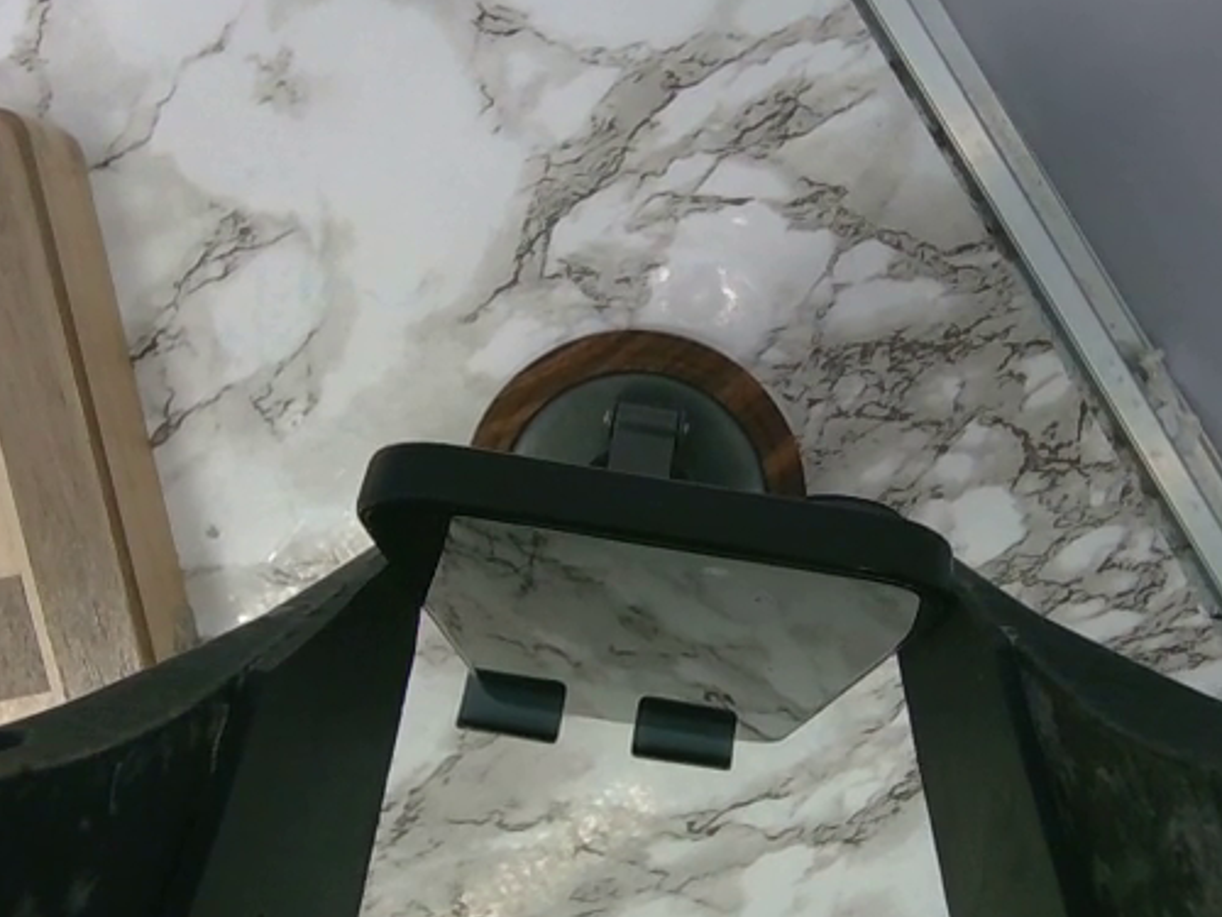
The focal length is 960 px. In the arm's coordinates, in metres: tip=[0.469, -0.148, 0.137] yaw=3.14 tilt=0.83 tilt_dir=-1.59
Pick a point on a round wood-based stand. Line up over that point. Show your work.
Round wood-based stand: pixel (685, 399)
Going straight down, the gripper lands at: (656, 562)
Error right in the picture ≈ 0.006 m
Error up in the picture ≈ 0.024 m
Picture right, in the arm's axes = (cos(yaw), sin(yaw)) = (cos(3.14), sin(3.14)) = (-1.000, 0.002)
Picture up, in the arm's axes = (-sin(yaw), cos(yaw)) = (-0.002, -1.000)
Move = error right × picture right + error up × picture up = 0.006 × (-1.000, 0.002) + 0.024 × (-0.002, -1.000) = (-0.006, -0.024) m
Target = tip + move = (0.469, -0.148) + (-0.006, -0.024) = (0.463, -0.172) m
Distance to move = √((-0.006)² + (-0.024)²) = 0.025 m
Lined up already (within 0.02 m)? 0.025 ≥ 0.02, so no
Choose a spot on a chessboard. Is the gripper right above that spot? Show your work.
Chessboard: pixel (45, 583)
Going straight down, the gripper lands at: (656, 562)
Error right in the picture ≈ -0.156 m
Error up in the picture ≈ -0.020 m
Picture right, in the arm's axes = (cos(yaw), sin(yaw)) = (cos(3.14), sin(3.14)) = (-1.000, 0.002)
Picture up, in the arm's axes = (-sin(yaw), cos(yaw)) = (-0.002, -1.000)
Move = error right × picture right + error up × picture up = -0.156 × (-1.000, 0.002) + (-0.020) × (-0.002, -1.000) = (0.156, 0.020) m
Target = tip + move = (0.469, -0.148) + (0.156, 0.020) = (0.625, -0.128) m
Distance to move = √(0.156² + 0.020²) = 0.157 m
Lined up (within 0.02 m)? 0.157 ≥ 0.02, so no
